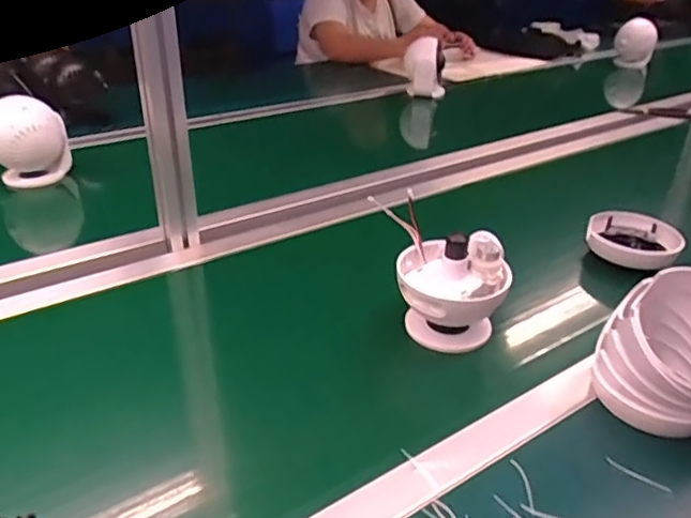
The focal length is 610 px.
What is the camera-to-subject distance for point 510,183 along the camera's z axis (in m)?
1.353

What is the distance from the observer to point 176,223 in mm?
799

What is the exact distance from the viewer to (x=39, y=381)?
3.350ft

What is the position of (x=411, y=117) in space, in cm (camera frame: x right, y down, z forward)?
(17.0, -36.4, 156.3)

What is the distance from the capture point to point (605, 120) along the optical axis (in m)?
1.673

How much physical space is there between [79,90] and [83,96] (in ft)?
0.044

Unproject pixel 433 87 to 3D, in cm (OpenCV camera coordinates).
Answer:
(21.7, -42.6, 150.8)

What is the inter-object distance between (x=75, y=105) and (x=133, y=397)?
1.952 ft

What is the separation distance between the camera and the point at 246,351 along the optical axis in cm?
100.6

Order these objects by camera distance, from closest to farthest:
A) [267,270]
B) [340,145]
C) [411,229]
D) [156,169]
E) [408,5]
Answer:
[411,229]
[156,169]
[267,270]
[340,145]
[408,5]

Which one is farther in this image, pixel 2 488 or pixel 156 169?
pixel 2 488

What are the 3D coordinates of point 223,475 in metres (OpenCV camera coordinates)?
(-0.200, 0.356, 0.999)

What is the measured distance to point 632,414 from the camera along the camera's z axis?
546 millimetres

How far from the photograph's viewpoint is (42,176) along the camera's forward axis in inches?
40.53

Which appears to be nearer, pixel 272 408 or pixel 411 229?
pixel 411 229

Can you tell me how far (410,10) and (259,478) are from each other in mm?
1706

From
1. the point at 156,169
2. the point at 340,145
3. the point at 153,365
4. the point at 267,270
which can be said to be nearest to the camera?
the point at 156,169

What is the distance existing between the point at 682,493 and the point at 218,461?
0.699 meters

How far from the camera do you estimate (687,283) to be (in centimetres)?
57.7

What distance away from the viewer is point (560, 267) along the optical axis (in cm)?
135.4

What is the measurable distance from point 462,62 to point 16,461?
1578 mm

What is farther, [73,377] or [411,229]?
[73,377]

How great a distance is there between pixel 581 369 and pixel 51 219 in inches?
35.11
